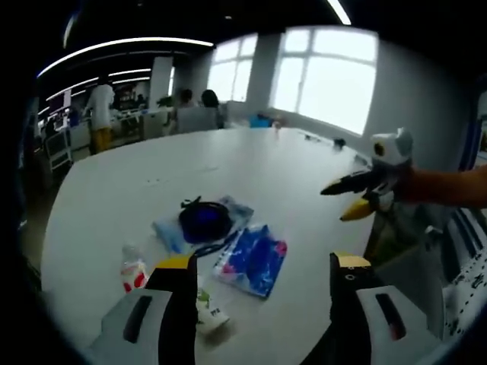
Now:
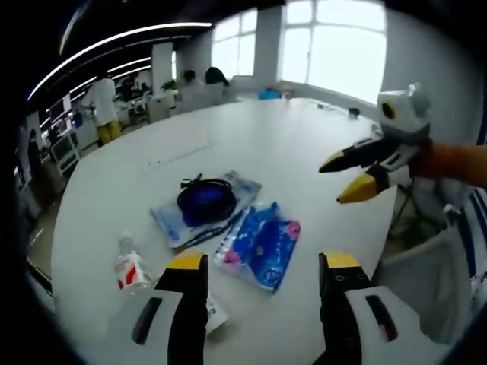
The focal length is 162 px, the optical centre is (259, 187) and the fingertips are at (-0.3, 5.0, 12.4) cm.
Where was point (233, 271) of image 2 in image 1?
[230, 280]
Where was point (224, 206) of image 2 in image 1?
[221, 227]
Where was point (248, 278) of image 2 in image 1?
[244, 286]
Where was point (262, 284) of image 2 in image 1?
[256, 291]
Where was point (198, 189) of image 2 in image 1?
[198, 210]
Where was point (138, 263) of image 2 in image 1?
[145, 270]
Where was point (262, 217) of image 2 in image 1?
[254, 237]
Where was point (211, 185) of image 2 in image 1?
[209, 208]
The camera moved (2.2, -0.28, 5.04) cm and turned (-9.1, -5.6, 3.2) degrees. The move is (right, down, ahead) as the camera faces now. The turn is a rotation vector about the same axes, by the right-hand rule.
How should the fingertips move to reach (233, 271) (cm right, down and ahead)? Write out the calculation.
Same point in image 1: (230, 280)
Lens distortion: too large to triangulate
Estimated depth ≈ 21.0 cm
Right of the camera ≈ -3.8 cm
Down from the camera ≈ 12.1 cm
Offset = (right, down, depth) - fingertips = (-3.8, 12.1, 21.0) - (-0.3, 5.0, 12.4) = (-3.5, 7.1, 8.6) cm
If I closed now, would that point be between the fingertips? no
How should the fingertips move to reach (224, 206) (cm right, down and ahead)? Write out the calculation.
Same point in image 1: (221, 227)
Lens distortion: too large to triangulate
Estimated depth ≈ 29.7 cm
Right of the camera = (x - centre x) * depth / focal length = (224 - 259) * 29.7 / 162 = -6.4 cm
Down from the camera = (y - centre y) * depth / focal length = (206 - 187) * 29.7 / 162 = 3.5 cm
Offset = (right, down, depth) - fingertips = (-6.4, 3.5, 29.7) - (-0.3, 5.0, 12.4) = (-6.1, -1.5, 17.3) cm
If I closed now, would that point be between the fingertips? no
